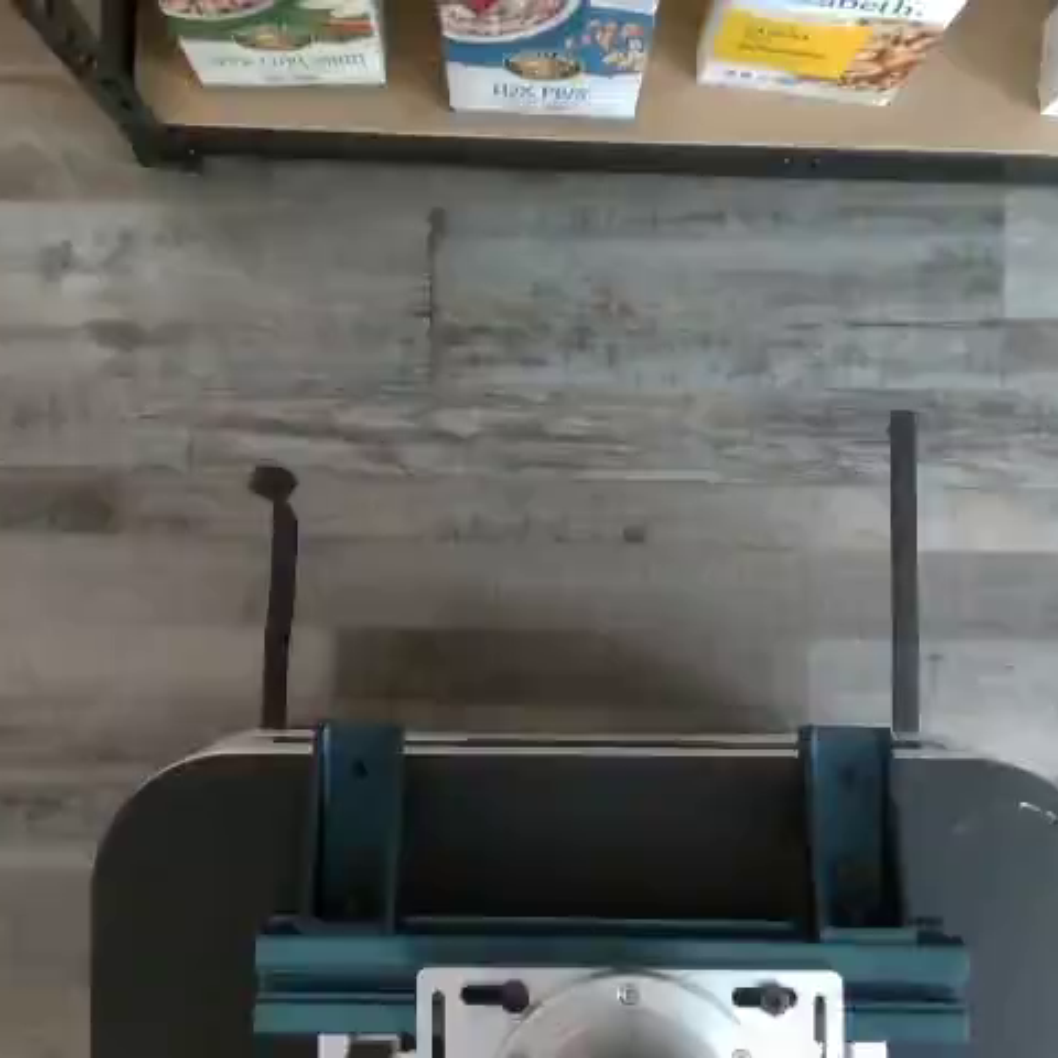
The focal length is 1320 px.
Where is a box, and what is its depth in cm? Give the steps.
Location: (829, 49)
Endpoints: (699, 52), (929, 52)
Span in pixels = 929 - 699 = 230 px
Real span: about 14.2 cm
Distance = focal length * real span / span in pixels = 1320 * 14.2 / 230 = 81.5 cm
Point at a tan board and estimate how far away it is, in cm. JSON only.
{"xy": [966, 104], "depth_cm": 91.1}
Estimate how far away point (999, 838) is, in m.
0.663
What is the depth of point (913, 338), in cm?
98.2
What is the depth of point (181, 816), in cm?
66.6
